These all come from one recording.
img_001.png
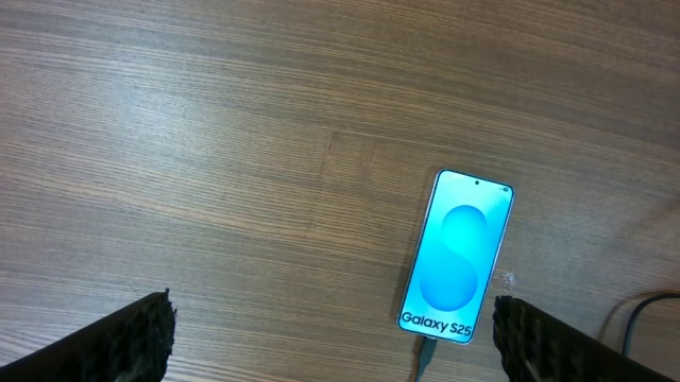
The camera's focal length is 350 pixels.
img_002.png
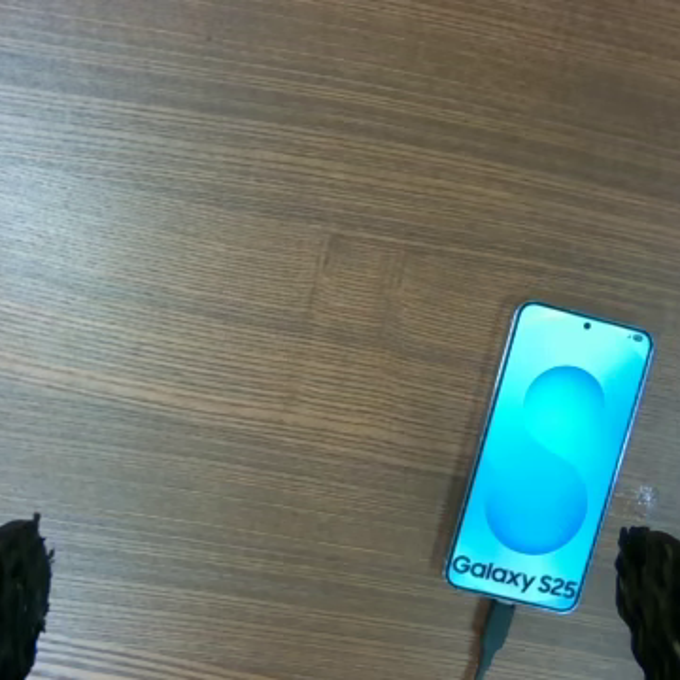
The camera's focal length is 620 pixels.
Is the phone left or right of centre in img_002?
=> Right
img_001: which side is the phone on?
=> Right
